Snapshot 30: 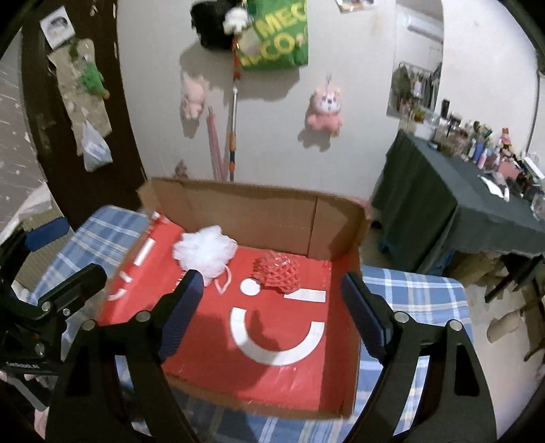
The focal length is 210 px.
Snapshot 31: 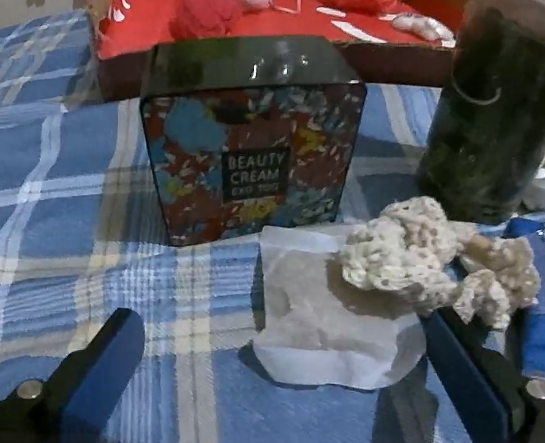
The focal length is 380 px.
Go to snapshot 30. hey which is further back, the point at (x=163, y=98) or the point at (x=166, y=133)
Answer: The point at (x=166, y=133).
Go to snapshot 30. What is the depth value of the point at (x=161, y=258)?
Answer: 337mm.
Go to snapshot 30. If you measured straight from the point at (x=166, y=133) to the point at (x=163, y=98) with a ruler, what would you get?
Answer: 262mm.
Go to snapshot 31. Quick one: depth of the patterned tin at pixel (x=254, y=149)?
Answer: 117mm.
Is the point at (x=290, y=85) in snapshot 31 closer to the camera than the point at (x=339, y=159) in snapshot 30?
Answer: Yes.
